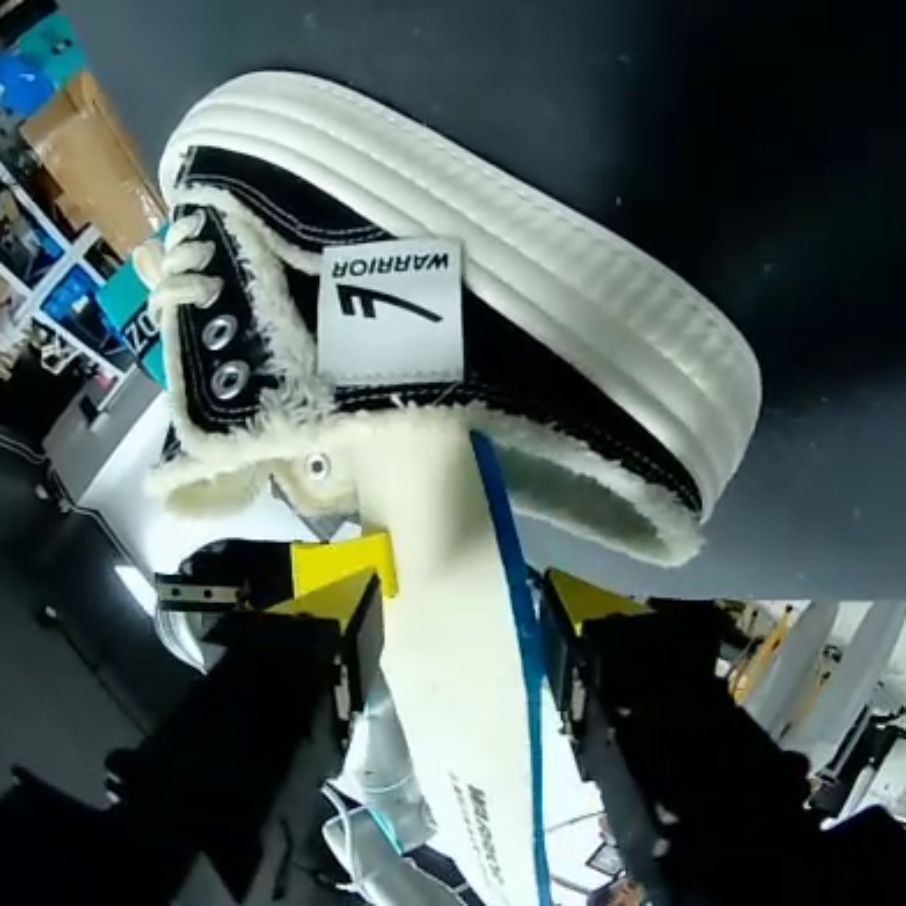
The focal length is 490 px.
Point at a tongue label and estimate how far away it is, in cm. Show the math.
Position in the image: (388, 293)
Edges: (390, 242), (390, 383)
Size in the image = 383 - 242 = 141 px
Real size ≈ 3.4 cm
Depth = focal length * real size / size in the image = 490 * 3.4 / 141 = 11.8 cm
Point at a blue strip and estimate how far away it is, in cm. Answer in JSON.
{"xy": [501, 513], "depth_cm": 10.3}
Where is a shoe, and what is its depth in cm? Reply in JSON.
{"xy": [610, 383], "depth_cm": 10.0}
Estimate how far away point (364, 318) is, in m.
0.111
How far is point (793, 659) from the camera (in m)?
1.206
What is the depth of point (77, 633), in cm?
244.0
